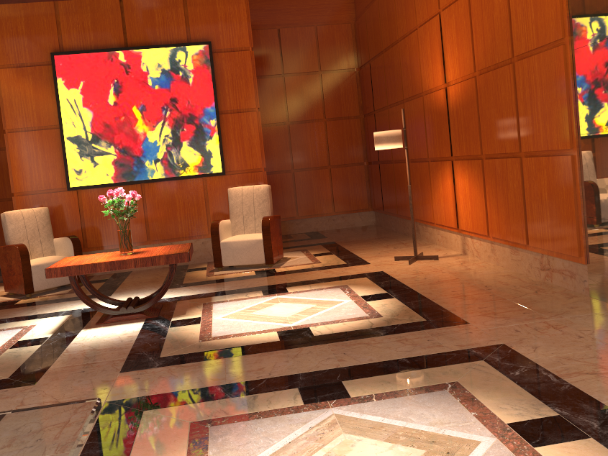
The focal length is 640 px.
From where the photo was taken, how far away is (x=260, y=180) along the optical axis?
8472 mm

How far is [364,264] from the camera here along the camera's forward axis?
23.2ft

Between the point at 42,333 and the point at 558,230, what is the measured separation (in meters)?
4.23

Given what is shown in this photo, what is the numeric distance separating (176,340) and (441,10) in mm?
4509

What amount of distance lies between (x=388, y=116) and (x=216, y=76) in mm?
2606

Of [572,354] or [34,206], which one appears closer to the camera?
[572,354]

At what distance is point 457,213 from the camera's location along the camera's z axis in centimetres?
710

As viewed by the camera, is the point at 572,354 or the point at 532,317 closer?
the point at 572,354

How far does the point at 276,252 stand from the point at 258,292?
158cm

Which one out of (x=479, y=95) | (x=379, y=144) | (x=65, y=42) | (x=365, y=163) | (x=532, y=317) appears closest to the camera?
(x=532, y=317)

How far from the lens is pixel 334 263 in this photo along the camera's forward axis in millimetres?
7335

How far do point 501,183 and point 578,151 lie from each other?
128cm

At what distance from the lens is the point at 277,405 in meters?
3.21

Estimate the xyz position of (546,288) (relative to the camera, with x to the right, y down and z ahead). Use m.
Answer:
(1.94, 0.48, 5.09)

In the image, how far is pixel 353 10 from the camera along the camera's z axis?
10646 millimetres

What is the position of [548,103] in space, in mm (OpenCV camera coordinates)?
(1870, -949, 4817)

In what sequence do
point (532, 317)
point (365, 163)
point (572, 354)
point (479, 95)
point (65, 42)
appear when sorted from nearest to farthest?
point (572, 354), point (532, 317), point (479, 95), point (65, 42), point (365, 163)

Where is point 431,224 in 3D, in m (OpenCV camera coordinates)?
(1.60, -0.05, 7.98)

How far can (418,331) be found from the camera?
4.23m

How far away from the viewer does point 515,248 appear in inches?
228

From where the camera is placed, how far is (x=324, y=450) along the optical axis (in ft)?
8.73

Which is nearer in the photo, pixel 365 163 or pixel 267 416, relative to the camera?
pixel 267 416

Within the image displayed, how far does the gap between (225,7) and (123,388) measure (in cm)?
588
